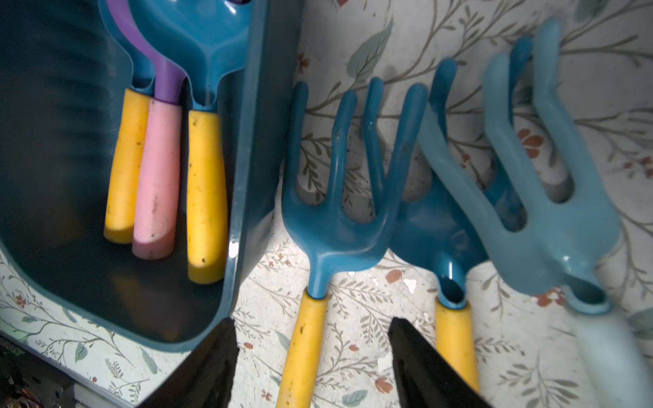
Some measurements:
If you measured straight from the yellow handle at pixel (302, 360) to the pink handle at pixel (155, 223) with a ruler, what would you get?

About 13.1 centimetres apart.

What's the overall length of the pink handle at pixel (155, 223)?

That's around 9.8 centimetres.

